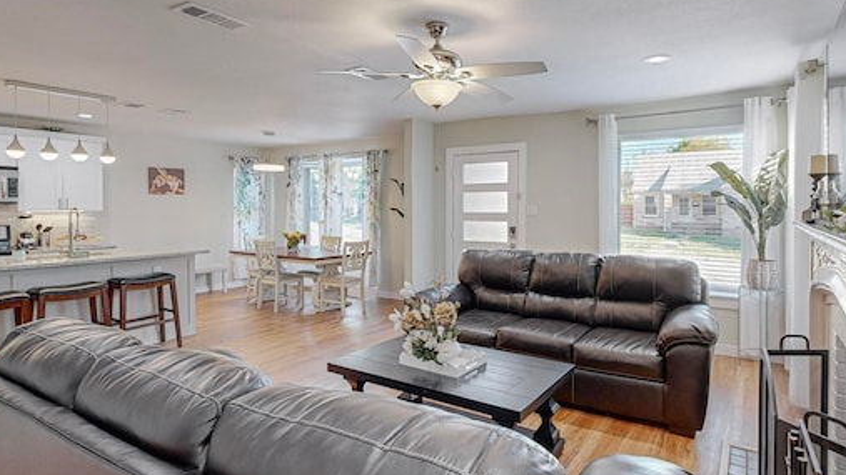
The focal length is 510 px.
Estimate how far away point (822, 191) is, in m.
2.656
